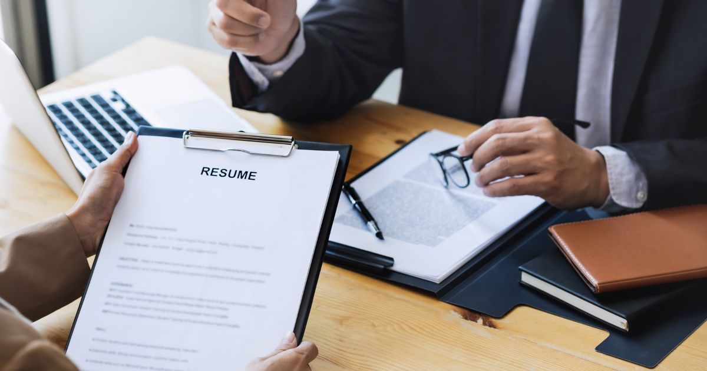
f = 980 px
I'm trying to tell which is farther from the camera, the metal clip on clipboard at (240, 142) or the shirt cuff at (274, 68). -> the shirt cuff
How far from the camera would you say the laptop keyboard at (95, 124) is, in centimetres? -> 131.8 centimetres
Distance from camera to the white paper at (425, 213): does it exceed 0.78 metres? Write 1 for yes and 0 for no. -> 1
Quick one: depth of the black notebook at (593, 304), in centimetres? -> 104.4 centimetres
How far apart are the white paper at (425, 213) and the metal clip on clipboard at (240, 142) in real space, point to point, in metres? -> 0.260 metres
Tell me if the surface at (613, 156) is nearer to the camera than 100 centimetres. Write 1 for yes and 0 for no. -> 0
